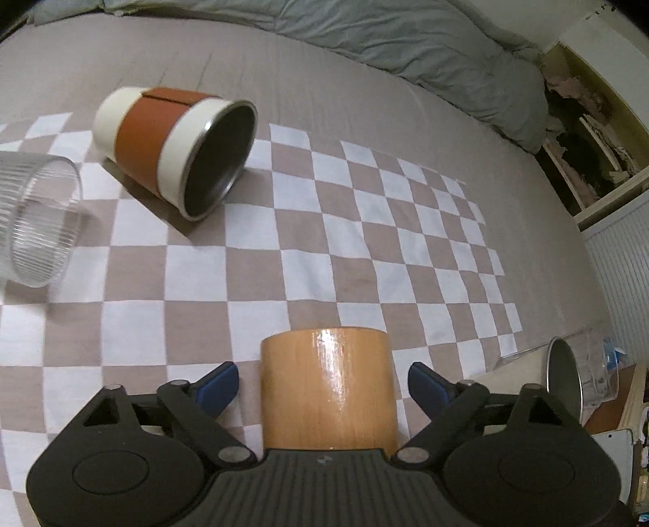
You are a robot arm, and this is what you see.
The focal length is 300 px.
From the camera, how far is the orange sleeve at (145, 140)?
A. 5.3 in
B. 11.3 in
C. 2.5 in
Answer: A
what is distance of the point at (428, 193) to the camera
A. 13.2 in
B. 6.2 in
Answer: A
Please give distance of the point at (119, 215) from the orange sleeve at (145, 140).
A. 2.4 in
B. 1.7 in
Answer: A
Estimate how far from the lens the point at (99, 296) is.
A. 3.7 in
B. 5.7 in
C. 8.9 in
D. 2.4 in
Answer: B
